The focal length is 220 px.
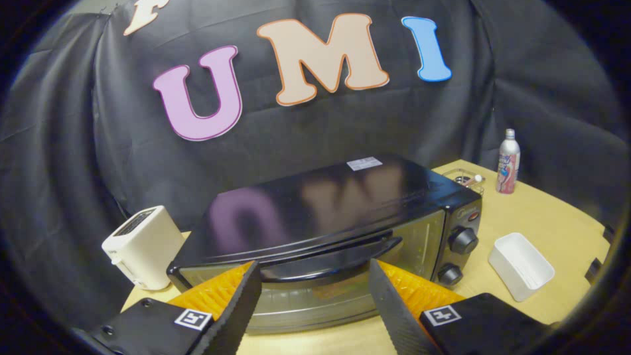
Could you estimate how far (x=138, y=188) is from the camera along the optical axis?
1.926 feet

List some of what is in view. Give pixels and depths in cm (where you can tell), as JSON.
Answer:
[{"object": "toaster oven", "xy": [326, 223], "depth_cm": 19.2}, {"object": "white toaster", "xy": [143, 247], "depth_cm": 32.8}, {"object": "slim bottle", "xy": [508, 161]}, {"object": "white rectangular bin", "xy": [521, 265]}, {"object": "glass door", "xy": [306, 303]}, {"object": "black cloth wall", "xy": [60, 150]}]

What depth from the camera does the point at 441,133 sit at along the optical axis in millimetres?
686

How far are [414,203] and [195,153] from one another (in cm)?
61.8

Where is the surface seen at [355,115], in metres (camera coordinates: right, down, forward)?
(0.120, -0.216, 0.625)

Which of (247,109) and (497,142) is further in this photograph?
(497,142)

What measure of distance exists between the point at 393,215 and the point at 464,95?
0.794 meters

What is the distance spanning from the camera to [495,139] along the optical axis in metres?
0.738

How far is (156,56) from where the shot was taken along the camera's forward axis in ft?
1.468

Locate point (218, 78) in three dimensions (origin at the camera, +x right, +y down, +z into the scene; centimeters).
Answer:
(-27.7, -32.4, 51.9)

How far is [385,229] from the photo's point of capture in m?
0.166

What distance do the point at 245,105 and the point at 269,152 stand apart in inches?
6.88

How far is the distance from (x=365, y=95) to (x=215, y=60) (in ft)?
1.528

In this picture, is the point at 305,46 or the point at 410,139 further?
the point at 410,139

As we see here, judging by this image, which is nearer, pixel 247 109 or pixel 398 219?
pixel 398 219

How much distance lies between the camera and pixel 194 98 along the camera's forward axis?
1.740 ft

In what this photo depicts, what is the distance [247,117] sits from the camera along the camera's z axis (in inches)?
22.73

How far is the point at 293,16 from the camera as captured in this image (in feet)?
1.566
